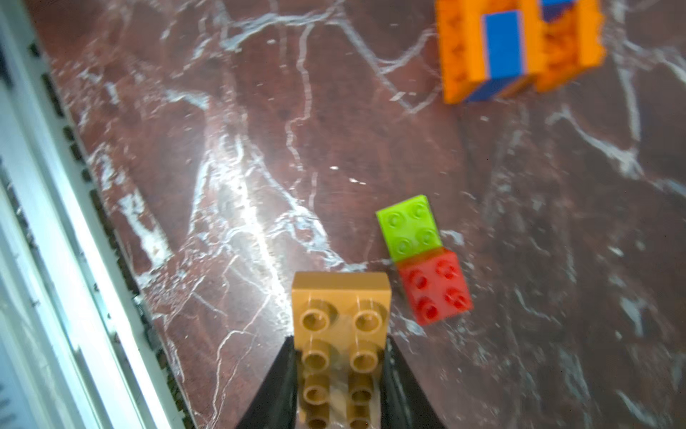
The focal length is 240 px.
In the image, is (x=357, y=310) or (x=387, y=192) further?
(x=387, y=192)

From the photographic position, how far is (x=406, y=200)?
16.3 cm

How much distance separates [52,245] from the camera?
171 mm

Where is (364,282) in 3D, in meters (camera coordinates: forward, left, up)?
(0.079, -0.009, -0.022)

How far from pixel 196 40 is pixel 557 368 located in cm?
32.1

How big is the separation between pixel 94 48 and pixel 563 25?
0.30m

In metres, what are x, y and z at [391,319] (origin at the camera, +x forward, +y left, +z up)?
(0.166, -0.038, -0.070)

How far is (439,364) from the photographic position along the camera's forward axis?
0.541 ft

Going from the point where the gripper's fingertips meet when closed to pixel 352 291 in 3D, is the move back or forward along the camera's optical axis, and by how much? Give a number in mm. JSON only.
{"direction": "back", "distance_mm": 20}

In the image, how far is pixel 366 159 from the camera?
0.16 m

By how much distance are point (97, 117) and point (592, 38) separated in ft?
1.01

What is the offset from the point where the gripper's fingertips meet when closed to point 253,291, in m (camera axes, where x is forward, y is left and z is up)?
(0.074, 0.059, -0.002)

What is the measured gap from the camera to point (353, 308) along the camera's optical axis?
0.08m

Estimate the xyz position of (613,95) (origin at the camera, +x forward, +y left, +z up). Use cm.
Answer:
(15.5, -17.8, 6.9)

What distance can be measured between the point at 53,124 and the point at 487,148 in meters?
0.30

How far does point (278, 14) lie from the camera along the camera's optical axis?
163mm

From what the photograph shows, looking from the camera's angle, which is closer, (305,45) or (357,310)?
(357,310)

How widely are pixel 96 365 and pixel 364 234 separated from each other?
0.701ft

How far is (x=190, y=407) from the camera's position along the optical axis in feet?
0.57

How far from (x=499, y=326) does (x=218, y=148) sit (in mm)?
223

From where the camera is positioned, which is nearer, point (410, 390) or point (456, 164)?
point (410, 390)

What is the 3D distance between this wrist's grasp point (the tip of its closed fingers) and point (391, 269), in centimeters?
8.0

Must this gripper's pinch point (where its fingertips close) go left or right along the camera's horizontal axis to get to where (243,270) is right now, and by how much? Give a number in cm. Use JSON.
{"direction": "left", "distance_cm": 6.6}

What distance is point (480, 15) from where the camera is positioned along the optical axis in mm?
127

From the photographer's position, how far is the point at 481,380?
16.4cm
